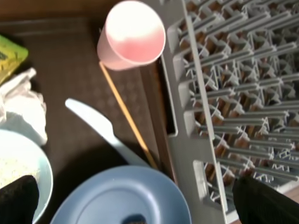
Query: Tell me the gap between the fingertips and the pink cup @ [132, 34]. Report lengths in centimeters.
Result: 24.5 centimeters
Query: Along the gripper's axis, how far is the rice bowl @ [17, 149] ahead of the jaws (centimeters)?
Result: 14.4 centimeters
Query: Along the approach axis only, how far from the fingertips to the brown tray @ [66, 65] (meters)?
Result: 0.233 meters
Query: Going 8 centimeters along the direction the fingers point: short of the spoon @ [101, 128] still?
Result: yes
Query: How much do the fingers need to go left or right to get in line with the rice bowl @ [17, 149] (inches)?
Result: left 5.5 inches
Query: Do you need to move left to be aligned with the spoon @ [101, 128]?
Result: yes
